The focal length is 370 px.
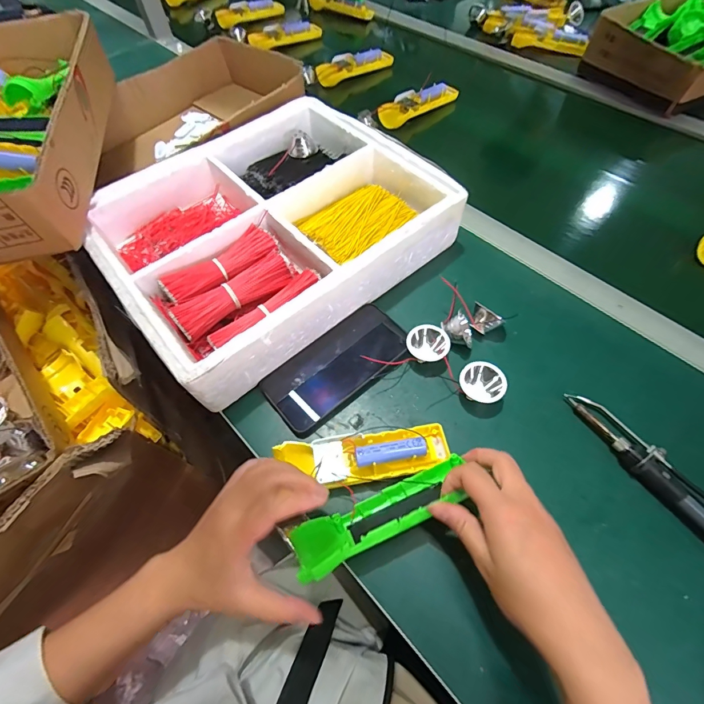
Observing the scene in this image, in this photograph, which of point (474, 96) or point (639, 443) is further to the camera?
point (474, 96)

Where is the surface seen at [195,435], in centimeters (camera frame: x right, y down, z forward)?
(-33.4, 17.9, 79.6)

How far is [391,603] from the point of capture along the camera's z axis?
313mm

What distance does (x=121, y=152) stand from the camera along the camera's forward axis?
63.6cm

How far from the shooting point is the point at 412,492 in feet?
1.095

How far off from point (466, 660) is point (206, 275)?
0.429m

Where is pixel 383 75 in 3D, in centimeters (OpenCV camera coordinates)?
(6.6, -57.4, 77.3)

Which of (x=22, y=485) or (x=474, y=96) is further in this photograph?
(x=474, y=96)

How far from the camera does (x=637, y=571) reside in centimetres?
31.0

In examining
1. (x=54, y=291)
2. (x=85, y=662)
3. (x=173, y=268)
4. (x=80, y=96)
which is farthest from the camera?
(x=54, y=291)

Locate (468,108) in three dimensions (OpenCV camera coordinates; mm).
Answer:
(389, -814, 1243)

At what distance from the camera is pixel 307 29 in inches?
31.61

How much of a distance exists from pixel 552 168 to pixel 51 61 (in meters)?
1.407

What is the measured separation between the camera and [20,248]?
1.271 feet

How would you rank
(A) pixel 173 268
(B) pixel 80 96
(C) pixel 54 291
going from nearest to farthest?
1. (A) pixel 173 268
2. (B) pixel 80 96
3. (C) pixel 54 291

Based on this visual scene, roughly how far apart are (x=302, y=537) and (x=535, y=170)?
1.487 metres

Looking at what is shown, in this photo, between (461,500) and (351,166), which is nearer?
(461,500)

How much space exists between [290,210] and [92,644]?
45.8cm

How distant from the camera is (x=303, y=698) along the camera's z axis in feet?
1.017

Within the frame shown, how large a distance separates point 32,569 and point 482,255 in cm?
59.5

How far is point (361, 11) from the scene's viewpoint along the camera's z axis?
0.850 metres

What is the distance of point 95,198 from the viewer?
0.457m

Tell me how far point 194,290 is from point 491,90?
1269 millimetres
